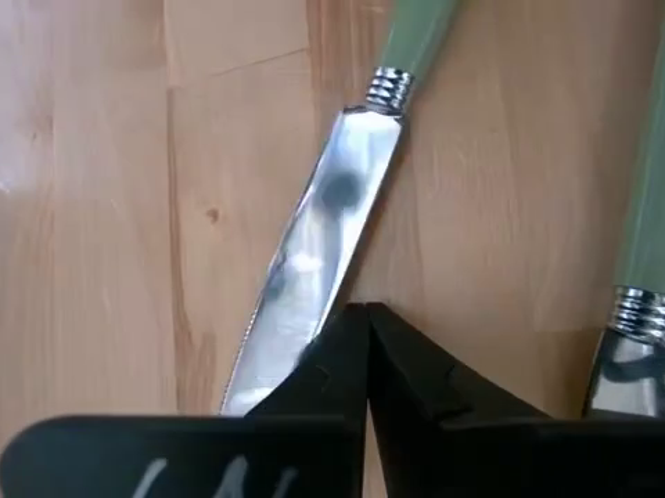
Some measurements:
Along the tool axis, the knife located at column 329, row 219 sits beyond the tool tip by 0.008 metres.
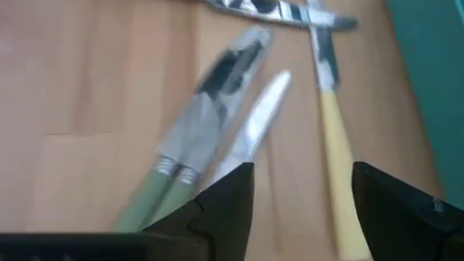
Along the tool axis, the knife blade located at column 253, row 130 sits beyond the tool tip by 0.078 metres.
